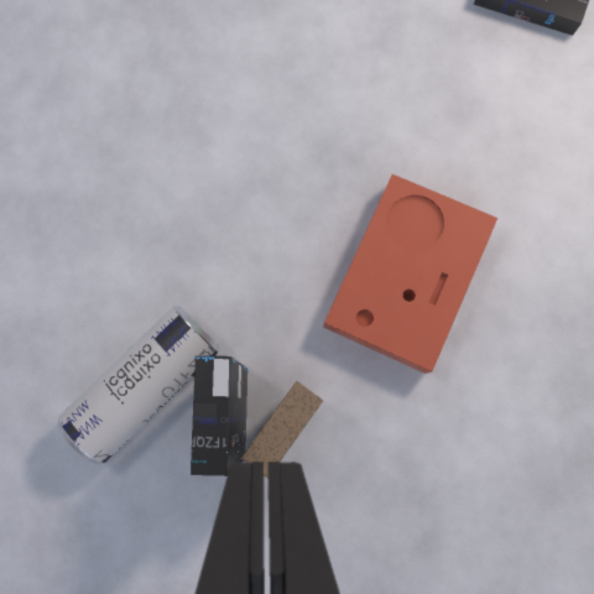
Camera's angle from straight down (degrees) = 10°
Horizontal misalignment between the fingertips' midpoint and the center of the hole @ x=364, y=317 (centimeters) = 9.9 cm
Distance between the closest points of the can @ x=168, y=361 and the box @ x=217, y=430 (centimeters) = 0.7 cm
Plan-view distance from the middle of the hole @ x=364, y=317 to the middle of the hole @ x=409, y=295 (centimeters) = 4.0 cm
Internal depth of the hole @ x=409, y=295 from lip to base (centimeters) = 1.6 cm
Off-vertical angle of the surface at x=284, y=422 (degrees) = 90°
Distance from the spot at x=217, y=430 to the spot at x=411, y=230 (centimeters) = 24.0 cm
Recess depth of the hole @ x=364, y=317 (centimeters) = 0.7 cm
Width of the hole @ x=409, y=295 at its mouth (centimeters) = 1.0 cm
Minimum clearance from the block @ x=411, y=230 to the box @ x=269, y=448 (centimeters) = 5.3 cm
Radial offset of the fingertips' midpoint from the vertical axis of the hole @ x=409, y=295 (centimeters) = 13.6 cm
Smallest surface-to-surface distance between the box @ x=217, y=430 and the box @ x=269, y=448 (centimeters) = 0.5 cm
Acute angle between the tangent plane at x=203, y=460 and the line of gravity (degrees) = 90°
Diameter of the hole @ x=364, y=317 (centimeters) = 1.4 cm
